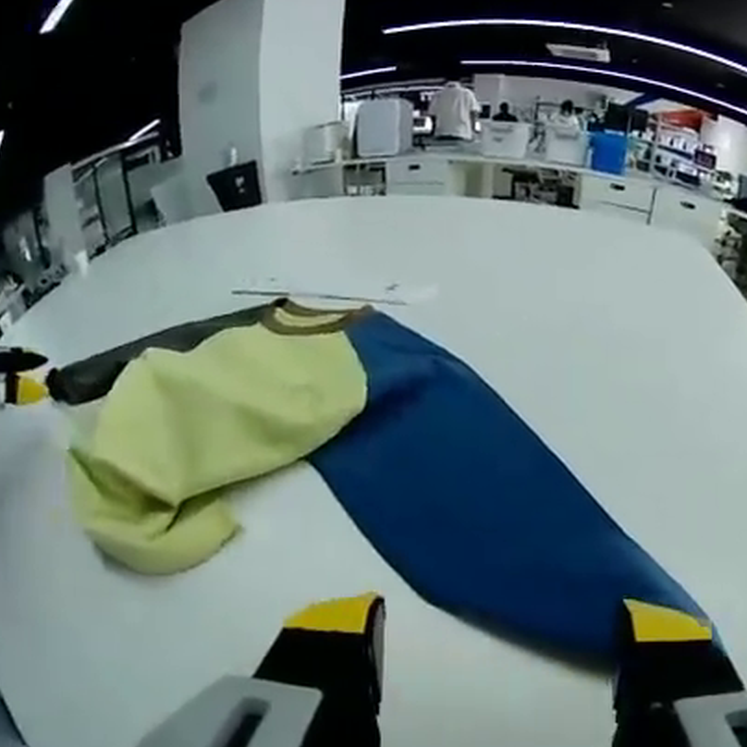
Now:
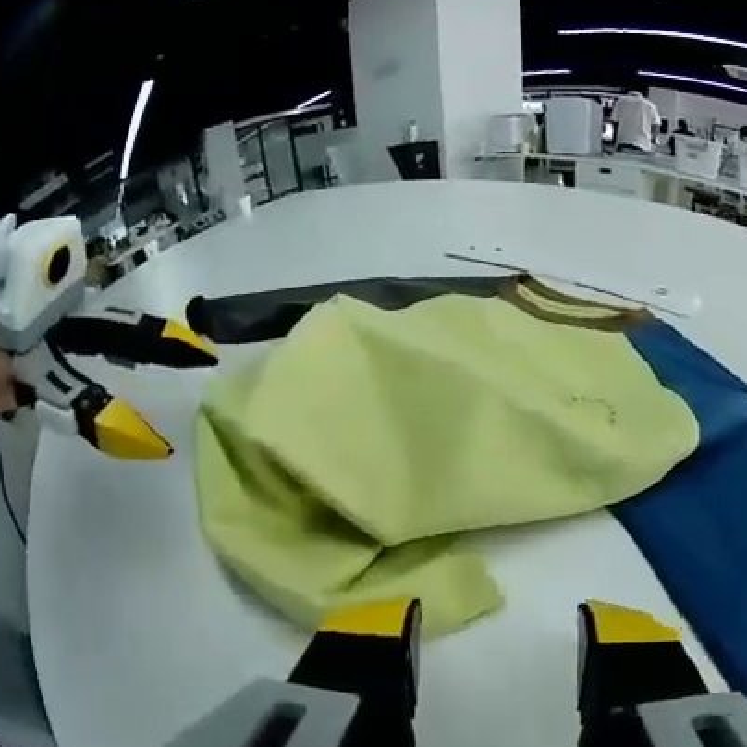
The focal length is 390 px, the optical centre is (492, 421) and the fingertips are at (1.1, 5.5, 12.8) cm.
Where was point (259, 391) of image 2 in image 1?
[99, 430]
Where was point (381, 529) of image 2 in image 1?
[172, 494]
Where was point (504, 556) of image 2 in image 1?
[242, 500]
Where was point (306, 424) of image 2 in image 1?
[128, 442]
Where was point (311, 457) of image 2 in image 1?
[133, 460]
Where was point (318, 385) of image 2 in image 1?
[133, 418]
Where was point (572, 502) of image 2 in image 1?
[276, 458]
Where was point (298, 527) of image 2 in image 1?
[136, 510]
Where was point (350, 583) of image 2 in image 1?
[160, 533]
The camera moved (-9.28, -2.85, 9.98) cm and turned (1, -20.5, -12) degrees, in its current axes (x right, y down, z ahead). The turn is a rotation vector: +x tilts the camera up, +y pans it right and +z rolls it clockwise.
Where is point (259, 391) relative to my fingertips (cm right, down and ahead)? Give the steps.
Match in image 1: (99, 430)
Lens distortion: too large to triangulate
Depth ≈ 15.0 cm
Right of the camera ≈ -10.3 cm
Down from the camera ≈ -1.4 cm
Offset = (right, down, depth) − fingertips = (-10.3, -1.4, 15.0) − (1.1, 5.5, 12.8) = (-11.4, -6.9, 2.2) cm
Would closing now pinch that exact spot? no
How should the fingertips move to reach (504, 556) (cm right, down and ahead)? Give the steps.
Match in image 1: (242, 500)
Lens distortion: too large to triangulate
Depth ≈ 15.8 cm
Right of the camera ≈ 0.5 cm
Down from the camera ≈ 5.7 cm
Offset = (right, down, depth) − fingertips = (0.5, 5.7, 15.8) − (1.1, 5.5, 12.8) = (-0.6, 0.2, 3.0) cm
Would closing now pinch that exact spot? no
